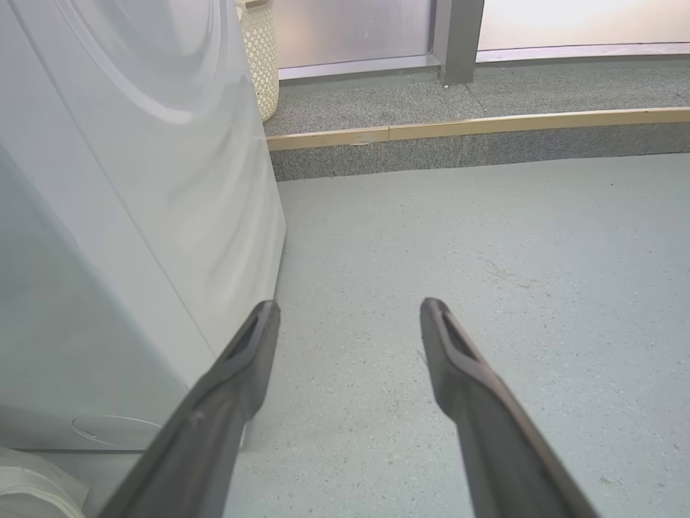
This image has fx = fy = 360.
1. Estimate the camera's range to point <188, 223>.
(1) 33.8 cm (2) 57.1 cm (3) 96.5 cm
(1)
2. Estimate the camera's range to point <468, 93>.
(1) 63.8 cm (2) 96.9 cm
(2)
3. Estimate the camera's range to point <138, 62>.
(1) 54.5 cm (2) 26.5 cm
(2)
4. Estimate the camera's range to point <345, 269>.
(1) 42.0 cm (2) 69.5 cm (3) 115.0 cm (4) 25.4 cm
(2)
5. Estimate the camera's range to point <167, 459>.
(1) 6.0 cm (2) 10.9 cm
(1)
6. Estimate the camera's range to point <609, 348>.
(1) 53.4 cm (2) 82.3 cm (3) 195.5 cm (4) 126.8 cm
(1)
